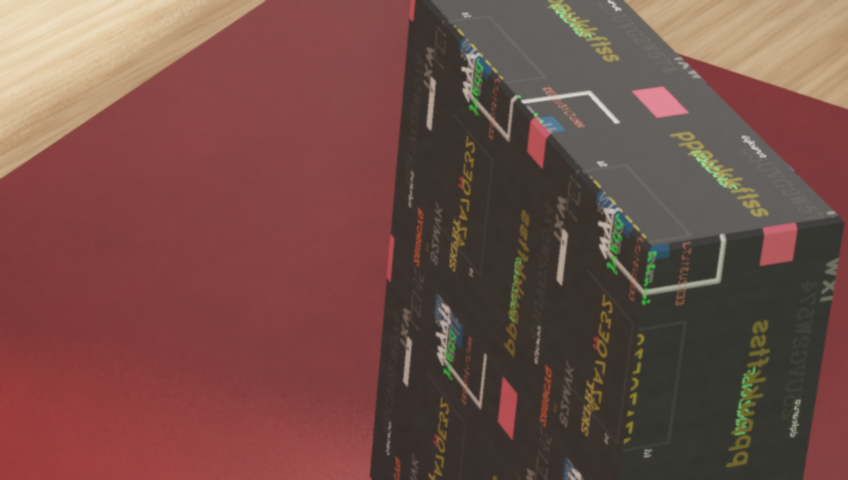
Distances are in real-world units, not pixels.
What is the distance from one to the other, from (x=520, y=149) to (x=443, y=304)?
4.9 centimetres

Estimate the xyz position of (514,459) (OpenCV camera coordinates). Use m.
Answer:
(0.015, 0.037, 0.607)

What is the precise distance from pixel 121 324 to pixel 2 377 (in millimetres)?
36

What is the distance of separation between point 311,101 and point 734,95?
0.11 meters

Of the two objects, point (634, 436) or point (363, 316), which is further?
point (363, 316)

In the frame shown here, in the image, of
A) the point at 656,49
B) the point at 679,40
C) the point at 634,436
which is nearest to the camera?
the point at 634,436

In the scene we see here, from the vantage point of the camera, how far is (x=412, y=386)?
2.117 ft

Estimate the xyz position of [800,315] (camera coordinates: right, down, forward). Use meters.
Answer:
(0.060, 0.012, 0.567)

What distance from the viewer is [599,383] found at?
57.1 centimetres

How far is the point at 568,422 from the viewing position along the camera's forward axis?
58.4 centimetres

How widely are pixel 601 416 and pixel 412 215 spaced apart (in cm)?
7.6

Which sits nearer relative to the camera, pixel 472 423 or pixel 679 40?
pixel 472 423

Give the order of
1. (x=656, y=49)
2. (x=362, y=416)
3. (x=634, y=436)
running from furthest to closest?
(x=362, y=416), (x=656, y=49), (x=634, y=436)

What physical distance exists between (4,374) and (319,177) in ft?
0.40

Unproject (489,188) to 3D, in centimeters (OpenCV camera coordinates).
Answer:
(1.1, -0.9, 60.1)

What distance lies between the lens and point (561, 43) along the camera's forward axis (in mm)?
604

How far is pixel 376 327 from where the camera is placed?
83.4 centimetres

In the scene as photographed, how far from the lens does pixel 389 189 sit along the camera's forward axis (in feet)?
2.92

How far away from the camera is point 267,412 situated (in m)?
0.80

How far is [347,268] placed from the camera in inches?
33.69

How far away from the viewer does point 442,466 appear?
0.64 metres

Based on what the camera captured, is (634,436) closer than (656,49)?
Yes
